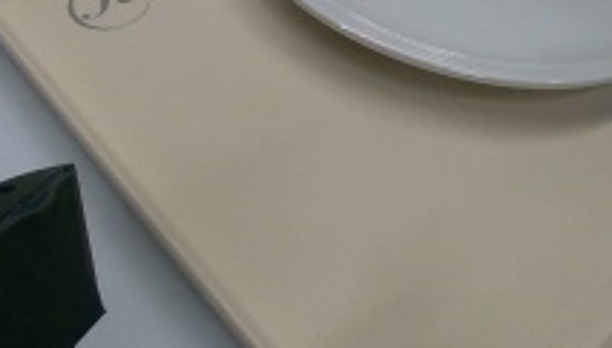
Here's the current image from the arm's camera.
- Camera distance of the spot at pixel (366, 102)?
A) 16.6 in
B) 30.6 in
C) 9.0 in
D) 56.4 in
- C
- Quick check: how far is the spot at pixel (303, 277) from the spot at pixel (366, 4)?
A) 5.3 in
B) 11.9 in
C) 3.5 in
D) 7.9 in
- A
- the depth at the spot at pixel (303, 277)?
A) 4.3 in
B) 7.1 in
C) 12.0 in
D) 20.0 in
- B
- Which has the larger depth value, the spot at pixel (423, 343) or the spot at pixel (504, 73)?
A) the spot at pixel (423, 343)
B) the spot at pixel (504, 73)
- B
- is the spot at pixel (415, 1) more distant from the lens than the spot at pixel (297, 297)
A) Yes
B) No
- A
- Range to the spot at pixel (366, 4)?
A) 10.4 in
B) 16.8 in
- A
